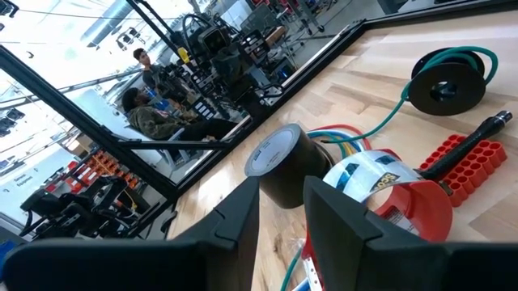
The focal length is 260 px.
Q1. Side offset from my fingertips to the small black spool near (447, 88)?
A1. That's 19cm to the right.

Q2. How much does the wrist need to advance for the fingertips to be even with the small black spool near (447, 88)?
A2. Close to 19cm.

